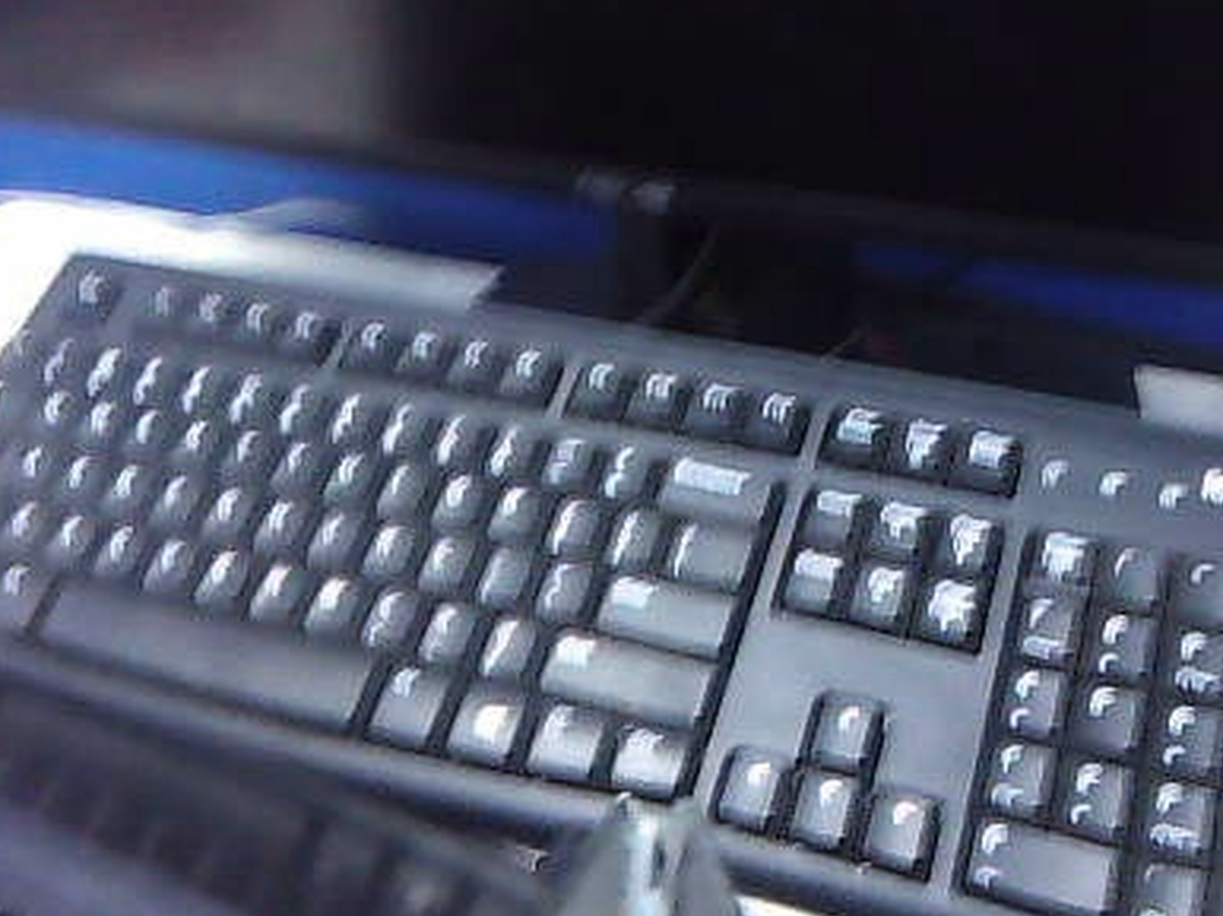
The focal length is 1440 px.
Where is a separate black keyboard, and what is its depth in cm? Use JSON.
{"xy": [983, 654], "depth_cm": 37.9}
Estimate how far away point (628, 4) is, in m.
0.35
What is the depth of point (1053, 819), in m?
0.35
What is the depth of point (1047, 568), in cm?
38.5
